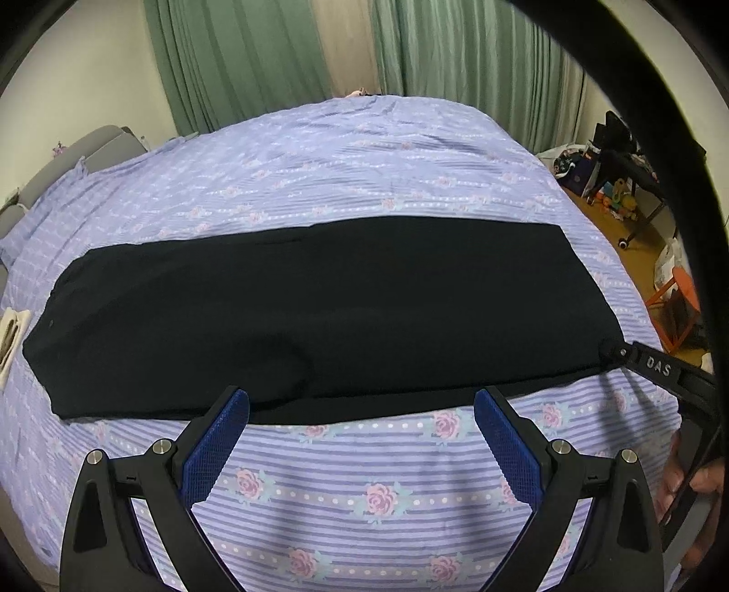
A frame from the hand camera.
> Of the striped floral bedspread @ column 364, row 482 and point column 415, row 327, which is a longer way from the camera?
point column 415, row 327
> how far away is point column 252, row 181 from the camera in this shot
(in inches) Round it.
16 in
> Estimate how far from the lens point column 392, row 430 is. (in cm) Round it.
17 cm
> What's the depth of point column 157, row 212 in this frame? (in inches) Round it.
16 in
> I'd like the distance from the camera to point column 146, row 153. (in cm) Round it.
96 cm
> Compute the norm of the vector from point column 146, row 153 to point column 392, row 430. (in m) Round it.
1.64 m
